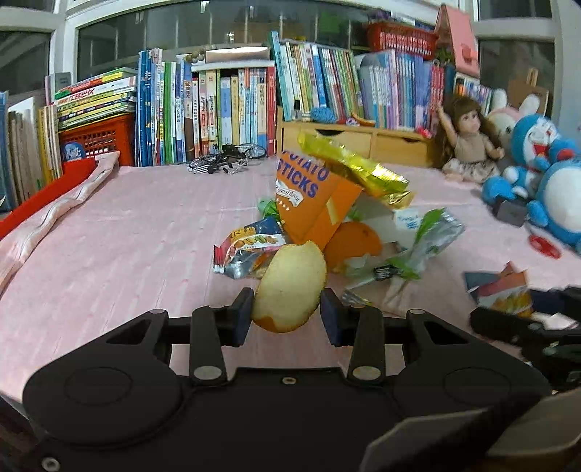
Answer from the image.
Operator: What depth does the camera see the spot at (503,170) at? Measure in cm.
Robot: 50.3 centimetres
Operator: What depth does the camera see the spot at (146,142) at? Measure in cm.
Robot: 57.3 centimetres
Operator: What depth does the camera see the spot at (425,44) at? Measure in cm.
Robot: 56.9 centimetres
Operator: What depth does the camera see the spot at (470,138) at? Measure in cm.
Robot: 55.8 centimetres
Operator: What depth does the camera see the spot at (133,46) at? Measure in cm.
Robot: 66.5 centimetres
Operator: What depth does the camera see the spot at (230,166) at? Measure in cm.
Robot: 53.8 centimetres
